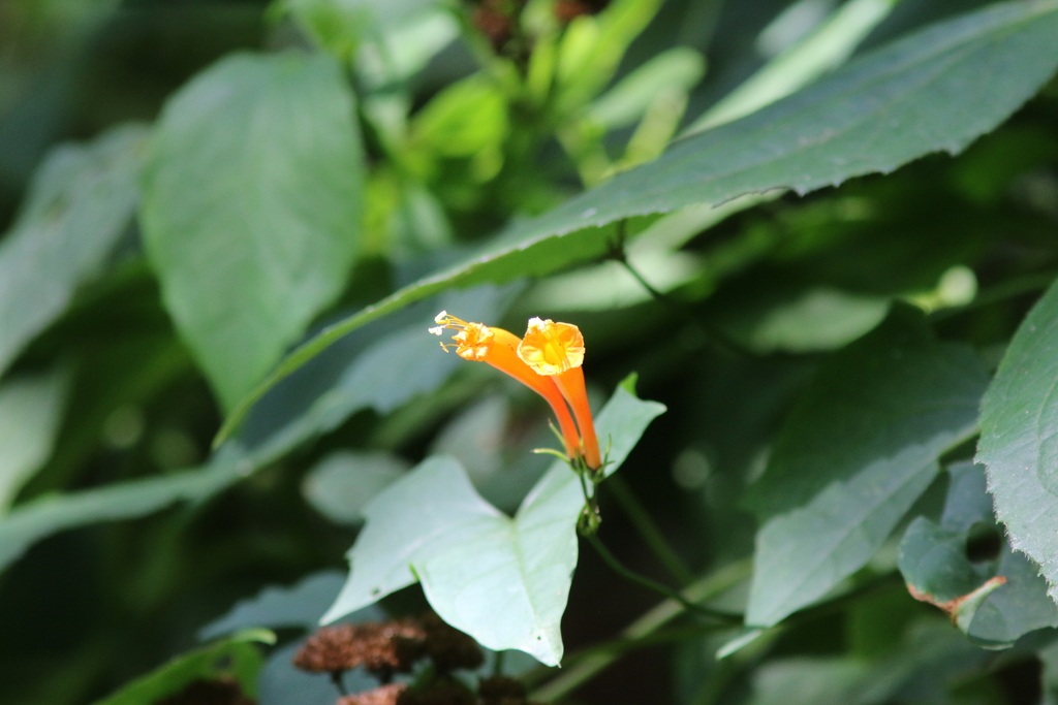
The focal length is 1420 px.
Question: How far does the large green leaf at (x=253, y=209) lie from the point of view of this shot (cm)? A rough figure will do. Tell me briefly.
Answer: Around 31 cm.

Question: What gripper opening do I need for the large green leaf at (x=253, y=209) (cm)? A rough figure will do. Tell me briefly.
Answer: Around 5 cm across.

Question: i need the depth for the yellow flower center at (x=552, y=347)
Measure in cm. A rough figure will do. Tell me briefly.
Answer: Close to 21 cm.

